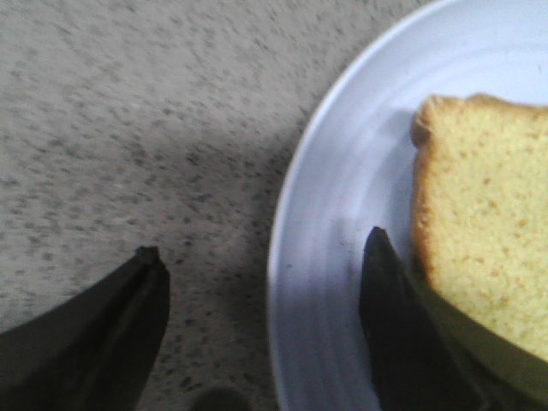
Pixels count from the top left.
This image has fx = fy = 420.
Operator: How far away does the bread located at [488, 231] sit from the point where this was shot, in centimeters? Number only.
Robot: 12.8
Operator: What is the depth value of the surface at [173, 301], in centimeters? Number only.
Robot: 14.4
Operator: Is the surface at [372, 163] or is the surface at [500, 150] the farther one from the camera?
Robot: surface at [372, 163]
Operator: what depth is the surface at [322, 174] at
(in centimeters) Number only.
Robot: 13.9
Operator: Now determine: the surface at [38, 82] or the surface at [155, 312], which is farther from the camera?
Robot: surface at [38, 82]
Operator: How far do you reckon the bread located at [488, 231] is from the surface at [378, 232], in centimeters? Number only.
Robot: 3.8
